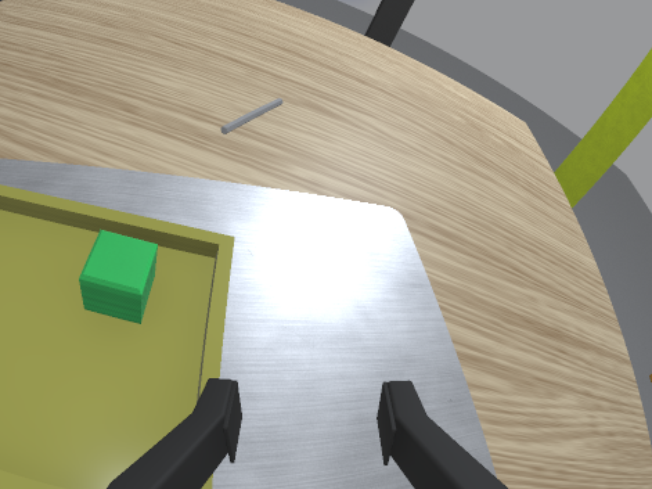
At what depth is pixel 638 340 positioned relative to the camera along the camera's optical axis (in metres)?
1.821

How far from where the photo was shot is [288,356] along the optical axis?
17.3 centimetres

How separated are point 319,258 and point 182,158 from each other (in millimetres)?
102

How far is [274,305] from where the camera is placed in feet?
0.615

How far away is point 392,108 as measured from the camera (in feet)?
1.294

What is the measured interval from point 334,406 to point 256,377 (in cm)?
3.6

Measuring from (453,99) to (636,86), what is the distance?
6.641 ft

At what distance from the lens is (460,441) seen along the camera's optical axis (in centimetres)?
17.6

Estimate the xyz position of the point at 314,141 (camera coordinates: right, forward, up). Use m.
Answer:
(-0.008, 0.294, 0.076)

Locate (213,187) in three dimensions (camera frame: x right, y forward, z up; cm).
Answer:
(-6.3, 22.2, 3.2)

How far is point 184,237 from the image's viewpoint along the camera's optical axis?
0.176 metres

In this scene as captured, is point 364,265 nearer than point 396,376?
No

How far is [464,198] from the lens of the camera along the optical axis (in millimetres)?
330

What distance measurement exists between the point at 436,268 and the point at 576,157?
2353 millimetres

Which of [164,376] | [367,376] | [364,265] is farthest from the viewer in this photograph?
[364,265]

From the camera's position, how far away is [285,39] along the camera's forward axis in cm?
42.1
